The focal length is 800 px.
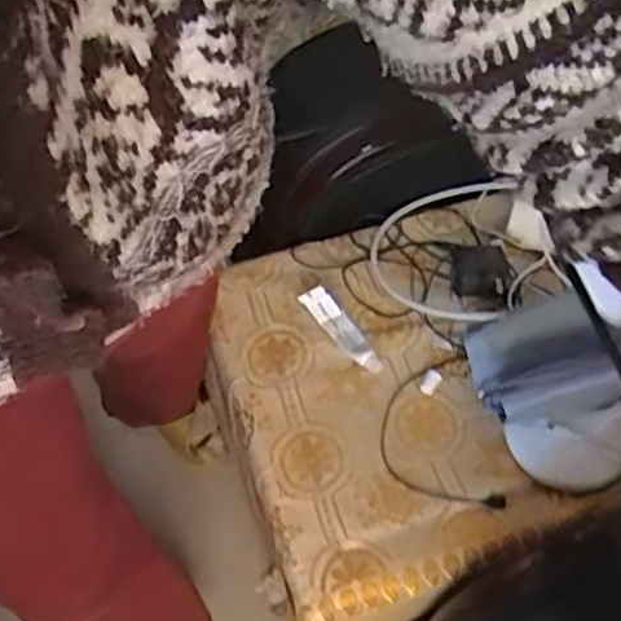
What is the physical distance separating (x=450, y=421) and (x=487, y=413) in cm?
3.6

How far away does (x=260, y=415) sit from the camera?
780 millimetres

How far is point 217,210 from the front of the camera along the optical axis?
0.299 metres

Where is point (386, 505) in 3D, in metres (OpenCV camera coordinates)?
(0.070, 0.179, 0.733)

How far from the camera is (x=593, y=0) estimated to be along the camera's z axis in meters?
0.223

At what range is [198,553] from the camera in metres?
1.171

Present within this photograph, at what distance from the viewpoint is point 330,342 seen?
2.681 ft

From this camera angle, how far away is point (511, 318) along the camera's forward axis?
0.780m

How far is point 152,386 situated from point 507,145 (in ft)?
2.526

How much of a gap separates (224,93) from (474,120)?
0.270 feet

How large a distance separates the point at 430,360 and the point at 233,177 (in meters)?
0.545

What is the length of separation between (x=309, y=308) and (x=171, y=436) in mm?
486

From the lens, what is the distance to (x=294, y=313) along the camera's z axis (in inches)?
32.90

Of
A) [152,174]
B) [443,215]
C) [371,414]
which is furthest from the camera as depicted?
[443,215]

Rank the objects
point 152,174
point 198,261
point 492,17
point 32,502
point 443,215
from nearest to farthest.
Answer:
point 492,17
point 152,174
point 198,261
point 32,502
point 443,215

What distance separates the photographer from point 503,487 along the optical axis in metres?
0.736

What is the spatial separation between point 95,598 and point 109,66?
2.104 feet

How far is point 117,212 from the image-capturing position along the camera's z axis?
251 millimetres

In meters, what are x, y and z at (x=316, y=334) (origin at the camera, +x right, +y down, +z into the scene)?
(0.006, 0.025, 0.821)

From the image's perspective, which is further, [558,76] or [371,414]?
[371,414]

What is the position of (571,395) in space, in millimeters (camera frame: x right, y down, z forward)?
(236, 77, 716)

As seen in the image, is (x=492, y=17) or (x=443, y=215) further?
(x=443, y=215)

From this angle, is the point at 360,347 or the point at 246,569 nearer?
the point at 360,347
